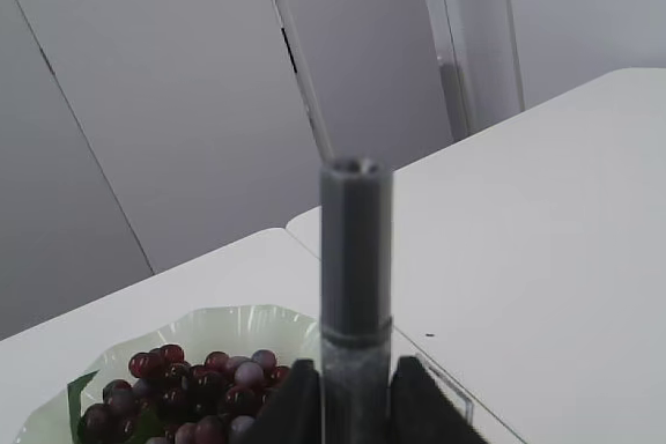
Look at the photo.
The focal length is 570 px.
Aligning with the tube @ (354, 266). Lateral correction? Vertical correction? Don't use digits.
right zero centimetres, then up three centimetres

